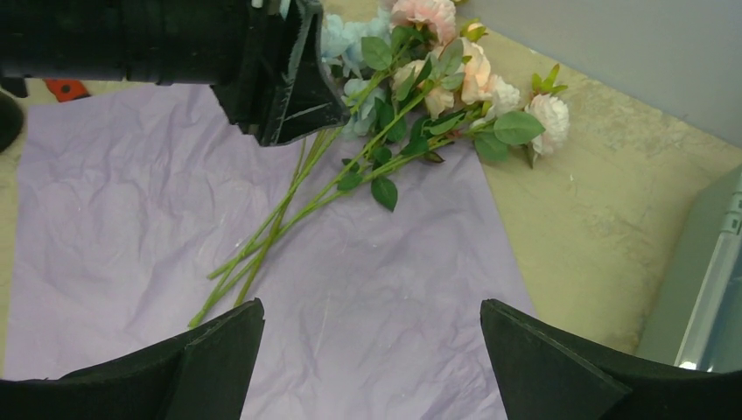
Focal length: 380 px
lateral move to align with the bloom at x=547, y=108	7.3 in right
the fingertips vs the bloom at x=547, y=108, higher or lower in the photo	lower
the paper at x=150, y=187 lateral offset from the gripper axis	10.6 in left
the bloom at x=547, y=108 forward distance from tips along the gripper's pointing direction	11.2 in
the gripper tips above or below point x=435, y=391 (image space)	above
